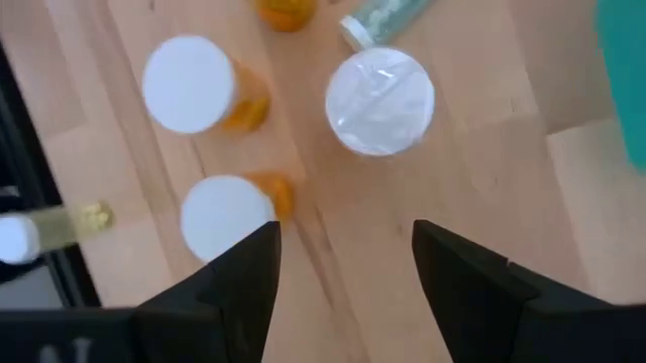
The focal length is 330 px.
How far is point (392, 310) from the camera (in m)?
0.21
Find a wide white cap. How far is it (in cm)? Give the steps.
Pixel: (189, 74)
Edges: (189, 35), (189, 133)
Size in the image = 133 - 35 = 98 px
Actual size: about 4.5 cm
Distance = focal length * actual size / size in the image = 330 * 4.5 / 98 = 15.2 cm
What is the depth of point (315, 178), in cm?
21.4
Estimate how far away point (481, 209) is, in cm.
19.9
